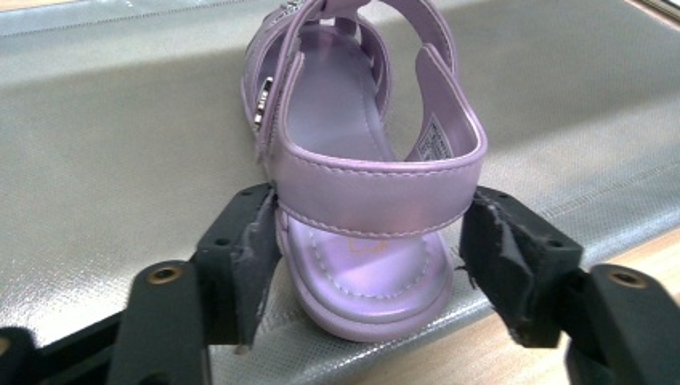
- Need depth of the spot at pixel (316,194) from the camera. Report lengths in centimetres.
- 7.9 centimetres.
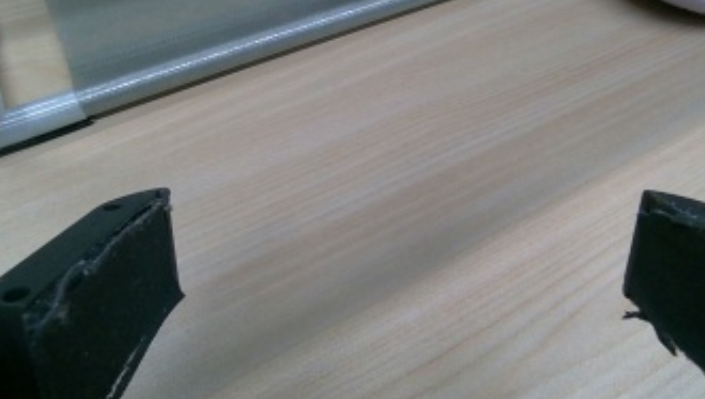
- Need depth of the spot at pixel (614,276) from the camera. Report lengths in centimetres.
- 14.3 centimetres.
